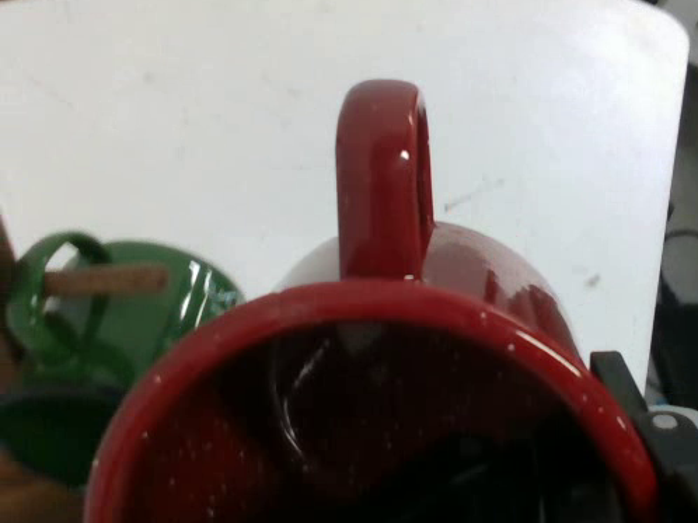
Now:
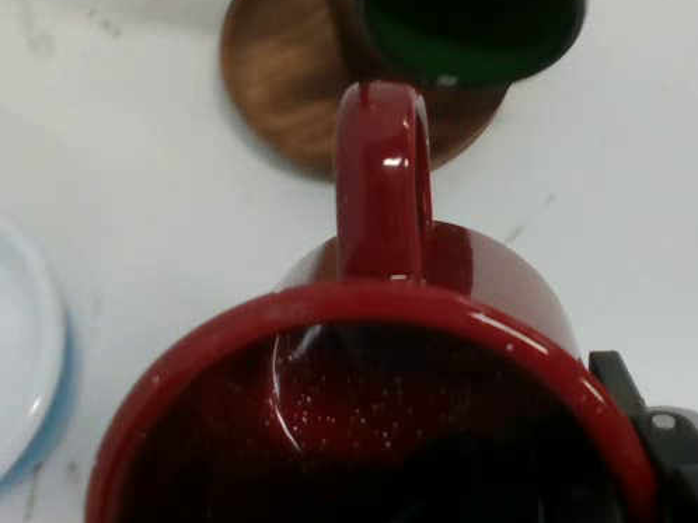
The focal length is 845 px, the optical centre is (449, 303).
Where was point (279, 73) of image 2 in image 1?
out of view
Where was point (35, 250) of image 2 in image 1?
out of view
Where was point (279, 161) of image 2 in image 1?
out of view
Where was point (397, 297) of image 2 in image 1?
moved
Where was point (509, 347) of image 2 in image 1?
moved
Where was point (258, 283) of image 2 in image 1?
out of view
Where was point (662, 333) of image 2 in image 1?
out of view
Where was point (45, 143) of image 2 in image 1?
out of view
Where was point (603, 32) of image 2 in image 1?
hidden
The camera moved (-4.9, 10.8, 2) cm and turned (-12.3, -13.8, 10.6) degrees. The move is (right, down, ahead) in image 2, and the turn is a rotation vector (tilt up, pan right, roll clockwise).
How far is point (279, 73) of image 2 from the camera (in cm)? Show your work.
In image 1: out of view, so can't triangulate
Depth ≈ 41.5 cm
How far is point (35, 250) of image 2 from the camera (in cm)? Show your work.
In image 1: out of view, so can't triangulate
Depth ≈ 34.4 cm
